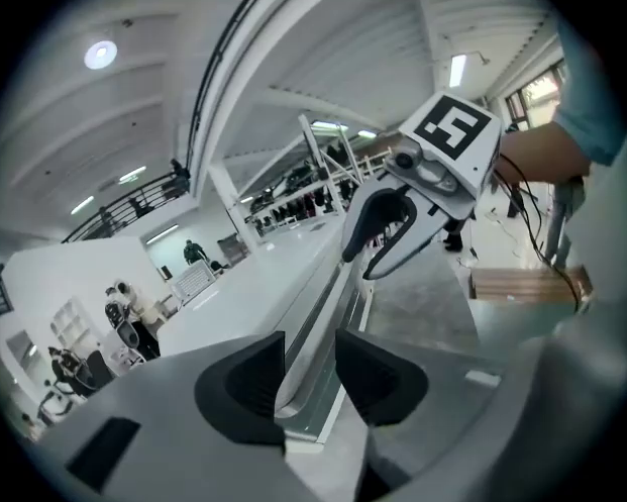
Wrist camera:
Guess how far the spot at pixel (328, 138) is from the lens. (Unit: feet) Format: JSON Answer: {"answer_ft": 4.6}
Between the spot at pixel (276, 114) and the spot at pixel (415, 317), which is further from where the shot was taken? Format: JSON Answer: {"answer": "spot at pixel (276, 114)"}
What's the z-distance of the spot at pixel (446, 269) from the camera, in feet? Format: JSON Answer: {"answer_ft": 1.3}
Please tell me the depth of the spot at pixel (296, 307) as seen from the camera. (Unit: feet) Format: JSON Answer: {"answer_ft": 0.5}
Depth estimate for the spot at pixel (275, 165), please. (Unit: feet) Format: JSON Answer: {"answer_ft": 5.0}
